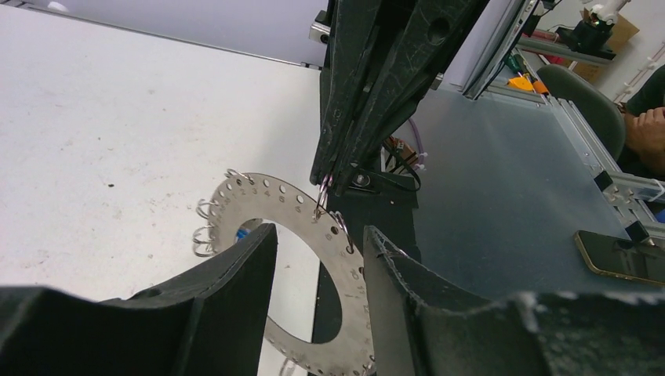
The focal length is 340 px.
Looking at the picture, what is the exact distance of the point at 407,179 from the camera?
0.538m

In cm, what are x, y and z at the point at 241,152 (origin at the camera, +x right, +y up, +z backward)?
(-13.6, 6.1, -51.7)

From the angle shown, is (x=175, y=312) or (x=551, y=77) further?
(x=551, y=77)

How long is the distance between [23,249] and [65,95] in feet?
0.937

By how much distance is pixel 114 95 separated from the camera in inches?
21.51

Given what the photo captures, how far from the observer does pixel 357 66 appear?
0.461 ft

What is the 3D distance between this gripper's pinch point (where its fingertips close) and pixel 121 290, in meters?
0.307

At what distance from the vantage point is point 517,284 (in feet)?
1.472

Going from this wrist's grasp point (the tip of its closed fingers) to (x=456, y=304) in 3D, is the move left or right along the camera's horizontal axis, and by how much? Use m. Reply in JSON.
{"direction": "right", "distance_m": 0.030}

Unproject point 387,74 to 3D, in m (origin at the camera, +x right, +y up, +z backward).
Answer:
(0.024, 0.048, -0.139)

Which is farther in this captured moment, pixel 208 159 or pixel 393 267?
pixel 208 159

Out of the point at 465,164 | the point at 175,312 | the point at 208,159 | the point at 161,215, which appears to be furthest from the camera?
the point at 465,164

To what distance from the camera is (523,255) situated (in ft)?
1.588

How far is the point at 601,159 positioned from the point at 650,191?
97 millimetres

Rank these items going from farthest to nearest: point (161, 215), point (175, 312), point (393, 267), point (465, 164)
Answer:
point (465, 164), point (161, 215), point (393, 267), point (175, 312)

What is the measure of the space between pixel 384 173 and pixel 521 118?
417 mm

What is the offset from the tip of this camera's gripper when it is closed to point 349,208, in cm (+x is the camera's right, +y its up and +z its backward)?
(3.2, -0.6, -33.0)

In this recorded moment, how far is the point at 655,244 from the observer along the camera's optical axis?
20.98 inches

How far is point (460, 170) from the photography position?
23.07 inches

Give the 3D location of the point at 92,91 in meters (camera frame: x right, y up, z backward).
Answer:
(-0.386, 0.164, -0.544)

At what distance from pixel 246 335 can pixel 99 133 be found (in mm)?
516

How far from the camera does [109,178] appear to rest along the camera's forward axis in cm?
44.1

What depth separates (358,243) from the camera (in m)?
0.443

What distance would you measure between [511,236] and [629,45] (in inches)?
101.99

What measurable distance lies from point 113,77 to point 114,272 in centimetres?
38.0

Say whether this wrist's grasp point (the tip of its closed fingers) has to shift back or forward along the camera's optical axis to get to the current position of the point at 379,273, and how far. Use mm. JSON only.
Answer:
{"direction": "back", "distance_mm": 52}
